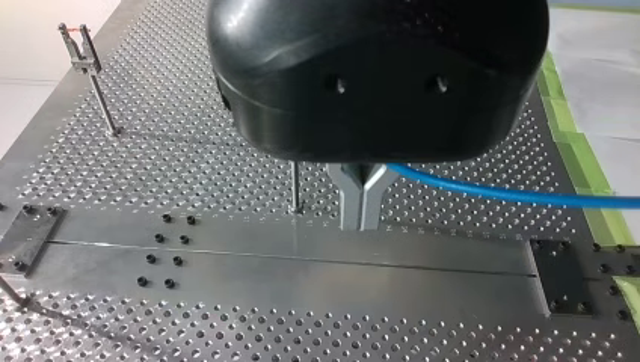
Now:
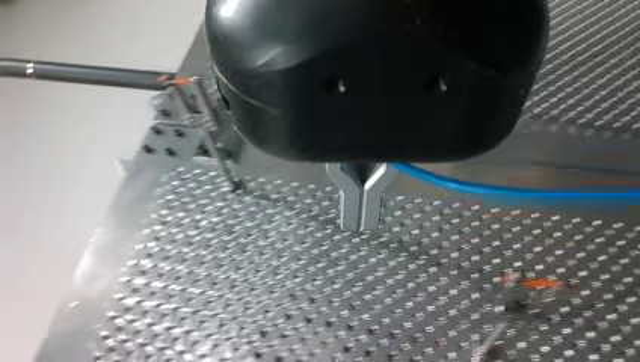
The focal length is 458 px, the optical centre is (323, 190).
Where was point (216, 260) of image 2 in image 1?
out of view
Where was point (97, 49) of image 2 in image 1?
out of view
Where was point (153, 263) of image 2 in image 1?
out of view
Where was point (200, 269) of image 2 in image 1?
out of view
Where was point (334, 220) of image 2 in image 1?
[126, 337]
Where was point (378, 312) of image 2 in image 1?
out of view
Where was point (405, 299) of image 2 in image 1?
out of view
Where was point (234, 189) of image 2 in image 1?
[22, 307]
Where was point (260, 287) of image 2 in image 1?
out of view
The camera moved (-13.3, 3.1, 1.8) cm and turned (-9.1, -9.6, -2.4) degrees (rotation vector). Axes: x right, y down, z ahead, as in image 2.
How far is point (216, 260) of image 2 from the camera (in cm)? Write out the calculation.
In image 1: out of view, so can't triangulate
Depth ≈ 48.1 cm
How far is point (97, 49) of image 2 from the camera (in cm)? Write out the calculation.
In image 1: out of view, so can't triangulate
Depth ≈ 178.8 cm
